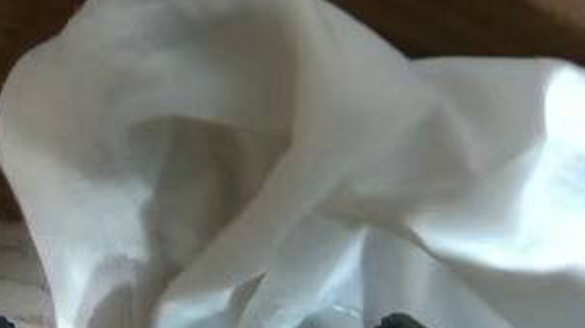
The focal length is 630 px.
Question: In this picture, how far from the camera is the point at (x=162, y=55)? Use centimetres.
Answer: 9.7 cm

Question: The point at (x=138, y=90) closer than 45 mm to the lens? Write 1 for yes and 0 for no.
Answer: 0

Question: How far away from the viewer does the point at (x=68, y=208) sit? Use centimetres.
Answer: 10.1 cm

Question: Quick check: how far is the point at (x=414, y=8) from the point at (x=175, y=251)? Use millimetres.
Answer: 58 mm

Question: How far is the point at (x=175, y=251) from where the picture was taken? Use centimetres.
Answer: 10.8 cm

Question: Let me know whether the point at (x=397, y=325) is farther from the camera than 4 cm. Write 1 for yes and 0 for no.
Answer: 1

